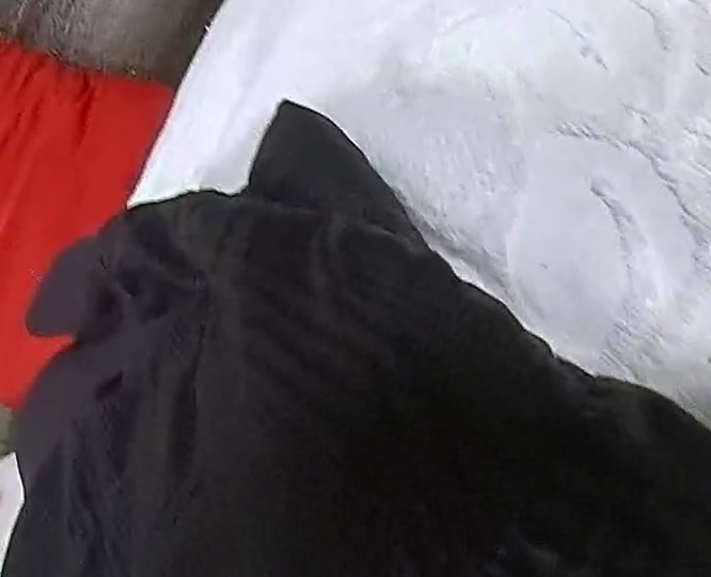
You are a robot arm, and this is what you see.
the point at (525, 75) further from lens than the point at (702, 524)
Return a boolean.
Answer:
True
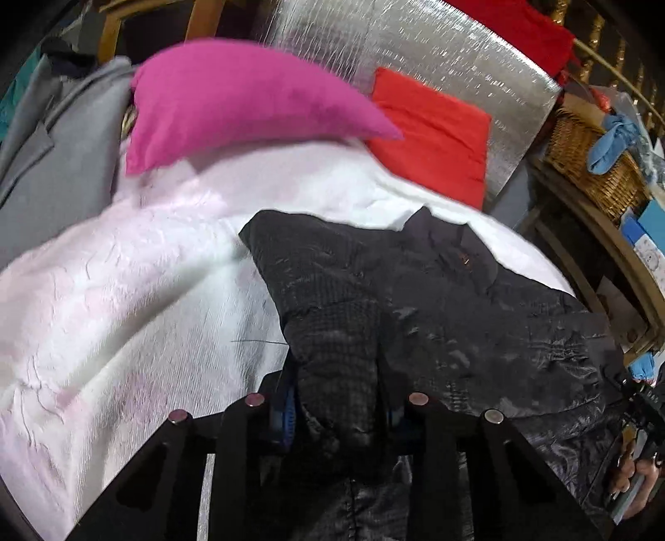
the point at (481, 133) further from lens than the point at (140, 141)
Return a boolean.
Answer:
True
